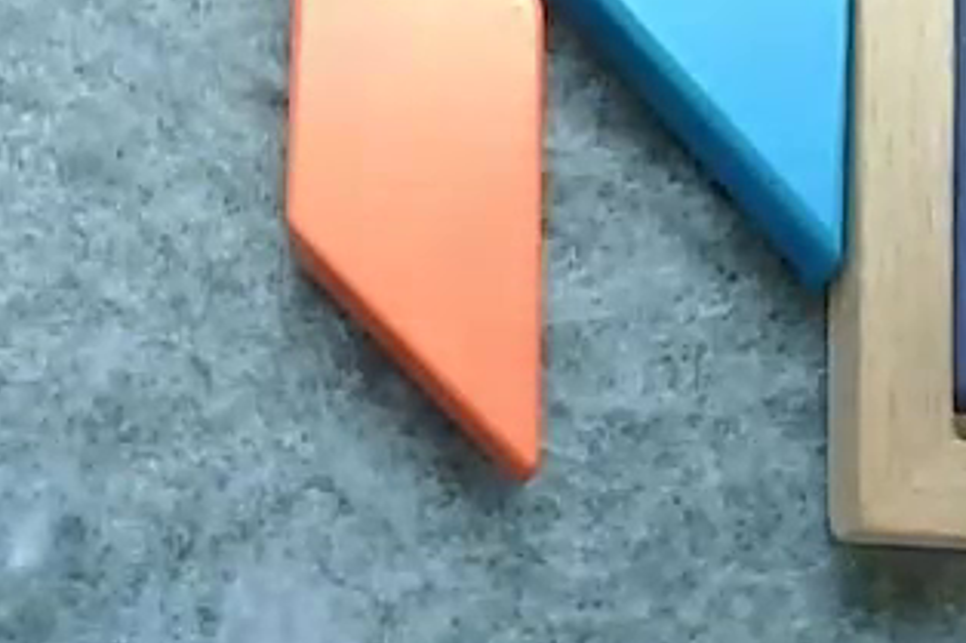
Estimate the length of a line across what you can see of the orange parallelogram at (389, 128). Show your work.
Actual span ≈ 2.5 cm
Endpoints: (284, 127), (542, 130)
Apparent span = √((542 - 284)² + (130 - 127)²) = 258 px
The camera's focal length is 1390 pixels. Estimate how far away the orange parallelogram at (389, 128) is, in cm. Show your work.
Distance = focal length · actual span / apparent span = 1390 · 2.5 / 258 = 13.5 cm
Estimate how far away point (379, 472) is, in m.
0.140
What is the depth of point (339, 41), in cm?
13.7
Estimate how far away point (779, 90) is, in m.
0.139
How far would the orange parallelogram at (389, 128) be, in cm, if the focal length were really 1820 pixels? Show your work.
Distance = focal length · actual span / apparent span = 1820 · 2.5 / 258 = 17.6 cm
